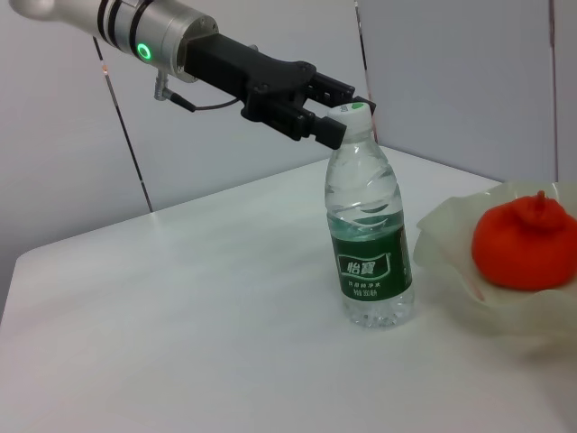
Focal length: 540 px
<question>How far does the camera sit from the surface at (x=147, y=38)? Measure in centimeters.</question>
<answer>Roughly 43.6 cm</answer>
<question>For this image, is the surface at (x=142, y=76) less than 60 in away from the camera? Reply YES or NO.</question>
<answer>YES</answer>
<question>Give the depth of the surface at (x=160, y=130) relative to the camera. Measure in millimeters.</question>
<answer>Roughly 844 mm</answer>
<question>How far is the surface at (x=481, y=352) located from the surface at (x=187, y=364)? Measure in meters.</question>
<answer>Roughly 0.236 m</answer>
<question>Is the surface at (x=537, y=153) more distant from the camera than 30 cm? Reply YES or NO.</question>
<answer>YES</answer>
